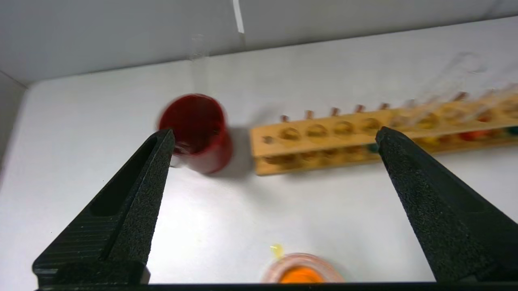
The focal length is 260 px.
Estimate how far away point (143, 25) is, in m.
0.387
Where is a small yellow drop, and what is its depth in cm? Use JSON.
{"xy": [276, 251], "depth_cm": 32.3}
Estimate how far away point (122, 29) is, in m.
0.389
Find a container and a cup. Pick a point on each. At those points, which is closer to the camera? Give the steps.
Container: pixel (301, 277), depth: about 30.2 cm
Cup: pixel (194, 129), depth: about 36.0 cm
Comparison: 30.2 < 36.0
Closer to the camera: container
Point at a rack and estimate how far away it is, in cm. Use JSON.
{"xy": [344, 133], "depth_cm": 28.5}
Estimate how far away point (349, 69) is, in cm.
41.1
